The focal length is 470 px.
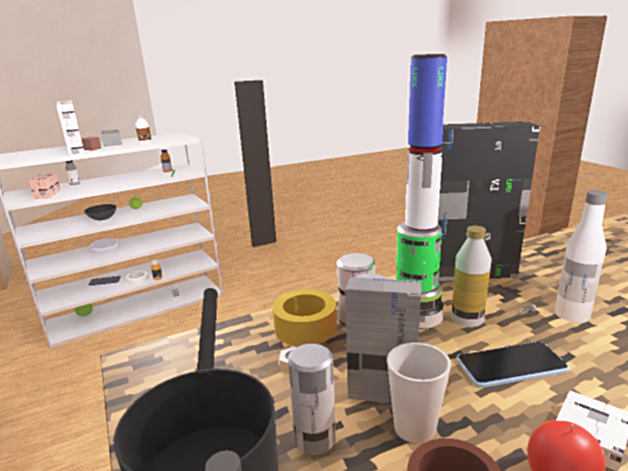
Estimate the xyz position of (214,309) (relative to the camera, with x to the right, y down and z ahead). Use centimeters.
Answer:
(-14.5, 11.0, 69.8)

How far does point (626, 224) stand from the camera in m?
1.230

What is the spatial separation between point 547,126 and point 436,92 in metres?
1.505

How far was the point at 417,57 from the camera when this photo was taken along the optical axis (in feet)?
2.224

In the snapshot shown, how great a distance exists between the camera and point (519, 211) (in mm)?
924

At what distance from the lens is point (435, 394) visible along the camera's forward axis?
546 millimetres

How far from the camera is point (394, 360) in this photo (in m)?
0.593

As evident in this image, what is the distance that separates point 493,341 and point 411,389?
0.299 metres

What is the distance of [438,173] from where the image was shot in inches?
28.97

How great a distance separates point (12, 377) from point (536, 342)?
2.111 metres

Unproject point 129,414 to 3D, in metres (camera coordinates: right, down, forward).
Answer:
(-0.207, 0.203, 0.535)

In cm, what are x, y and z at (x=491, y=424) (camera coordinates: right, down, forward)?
(23.5, 25.0, 60.3)

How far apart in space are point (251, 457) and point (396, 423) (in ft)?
0.690

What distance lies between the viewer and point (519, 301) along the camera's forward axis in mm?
889

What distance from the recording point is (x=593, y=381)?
66.8 centimetres

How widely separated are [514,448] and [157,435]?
44.3 cm

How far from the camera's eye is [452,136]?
86.9 cm
